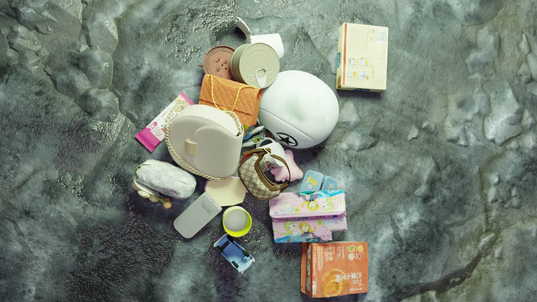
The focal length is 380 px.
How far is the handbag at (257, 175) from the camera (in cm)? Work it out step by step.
Opposite edges: (238, 174), (290, 174)
Real size ≈ 15.2 cm
Apparent size = 290 − 238 = 52 px
Depth = focal length × real size / apparent size = 380 × 15.2 / 52 = 111.1 cm
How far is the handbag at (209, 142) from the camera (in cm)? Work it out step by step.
Opposite edges: (165, 140), (242, 140)
Real size ≈ 22.1 cm
Apparent size = 242 − 165 = 77 px
Depth = focal length × real size / apparent size = 380 × 22.1 / 77 = 109.1 cm
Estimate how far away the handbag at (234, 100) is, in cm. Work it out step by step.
Opposite edges: (200, 91), (259, 109)
Real size ≈ 17.5 cm
Apparent size = √((259 − 200)² + (109 − 91)²) = 62 px
Depth = focal length × real size / apparent size = 380 × 17.5 / 62 = 107.3 cm
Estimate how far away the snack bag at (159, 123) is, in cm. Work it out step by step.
Opposite edges: (189, 98), (143, 145)
Real size ≈ 20.0 cm
Apparent size = √((189 − 143)² + (145 − 98)²) = 66 px
Depth = focal length × real size / apparent size = 380 × 20.0 / 66 = 115.2 cm
